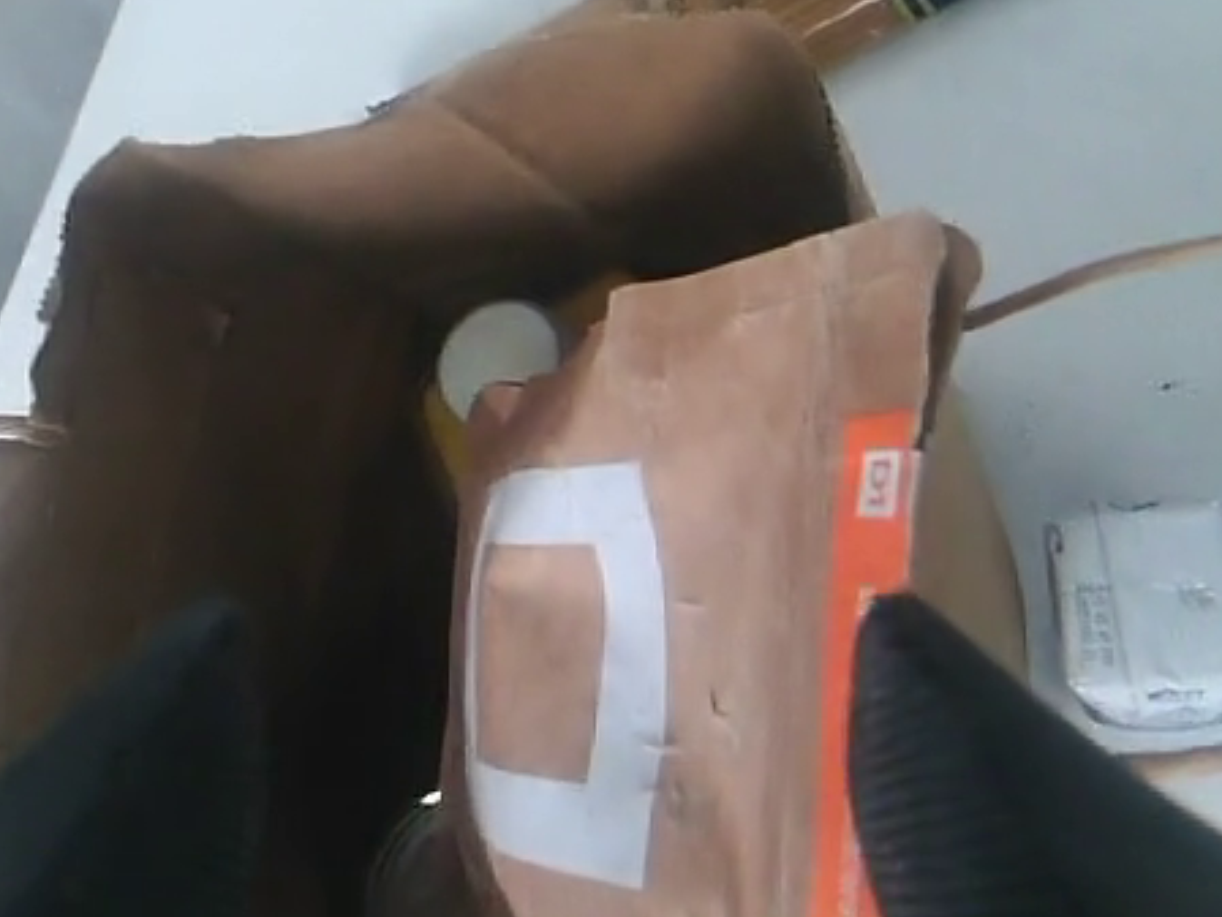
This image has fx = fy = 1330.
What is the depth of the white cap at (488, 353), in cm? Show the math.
Real span ≈ 3.6 cm
Edges: (437, 383), (551, 319)
Span in the image = √((551 - 437)² + (383 - 319)²) = 131 px
Distance from the camera = focal length × real span / span in the image = 1330 × 3.6 / 131 = 36.5 cm
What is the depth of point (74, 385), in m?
0.303
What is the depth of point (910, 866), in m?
0.103
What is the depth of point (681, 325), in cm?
21.6
